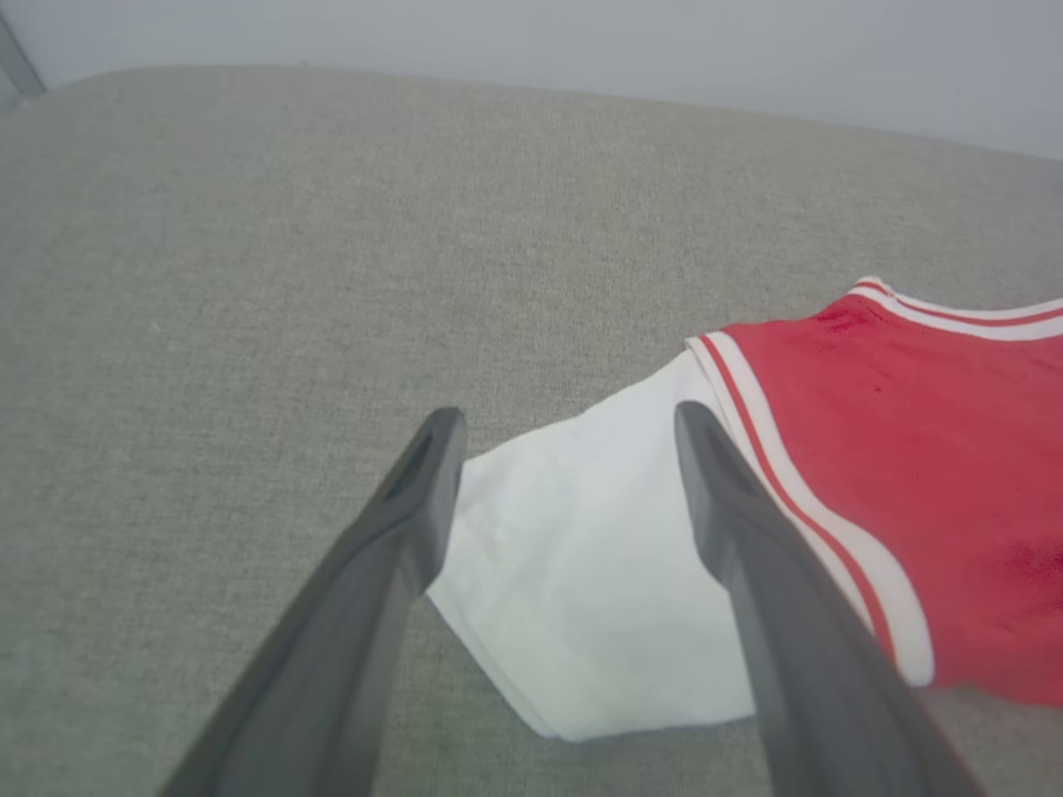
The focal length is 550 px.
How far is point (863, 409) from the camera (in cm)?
20.4
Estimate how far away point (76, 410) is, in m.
0.176
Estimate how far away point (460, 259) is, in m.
0.236
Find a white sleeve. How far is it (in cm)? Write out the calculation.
Position in the image: (578, 596)
Endpoints: (563, 422), (601, 735)
Apparent size = sqrt((601 - 563)^2 + (735 - 422)^2) = 315 px
Physical size ≈ 9.2 cm
Distance = focal length * physical size / apparent size = 550 * 9.2 / 315 = 16.1 cm
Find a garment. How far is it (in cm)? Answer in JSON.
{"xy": [1030, 463], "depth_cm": 19.6}
